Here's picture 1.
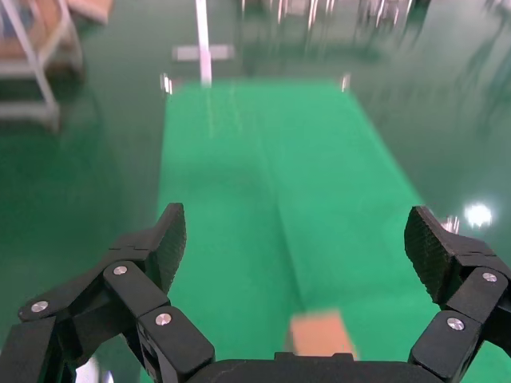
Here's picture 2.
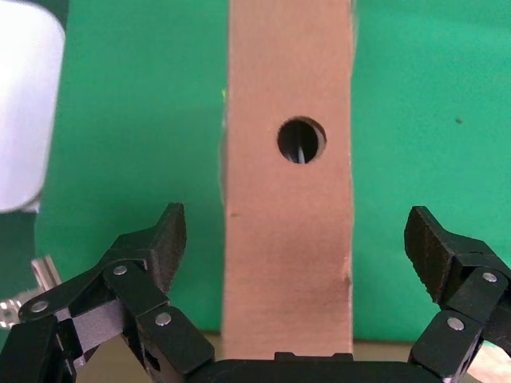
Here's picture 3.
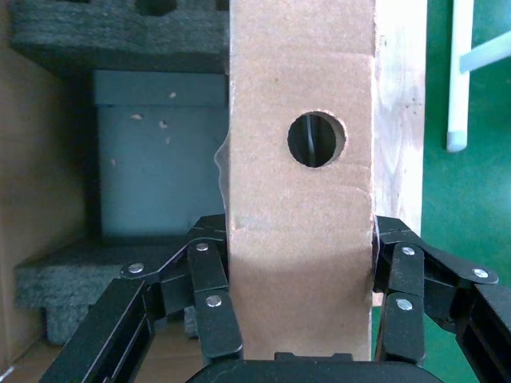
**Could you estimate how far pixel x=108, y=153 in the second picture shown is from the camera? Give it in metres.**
about 0.397 meters

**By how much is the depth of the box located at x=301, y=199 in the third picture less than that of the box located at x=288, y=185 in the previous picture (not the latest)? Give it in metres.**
0.028 meters

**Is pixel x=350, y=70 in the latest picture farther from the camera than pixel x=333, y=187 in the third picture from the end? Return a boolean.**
false

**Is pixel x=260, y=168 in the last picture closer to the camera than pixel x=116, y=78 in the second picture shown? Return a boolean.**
true

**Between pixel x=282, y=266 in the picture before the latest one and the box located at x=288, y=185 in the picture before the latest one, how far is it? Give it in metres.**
about 0.034 meters

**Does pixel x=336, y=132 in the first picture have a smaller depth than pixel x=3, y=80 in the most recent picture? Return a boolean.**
false

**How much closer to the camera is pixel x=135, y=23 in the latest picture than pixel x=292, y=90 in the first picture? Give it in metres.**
0.769 meters

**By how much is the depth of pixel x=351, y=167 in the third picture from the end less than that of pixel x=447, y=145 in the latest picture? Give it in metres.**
0.306 meters

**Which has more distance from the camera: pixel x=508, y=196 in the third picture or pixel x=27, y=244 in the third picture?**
pixel x=508, y=196 in the third picture

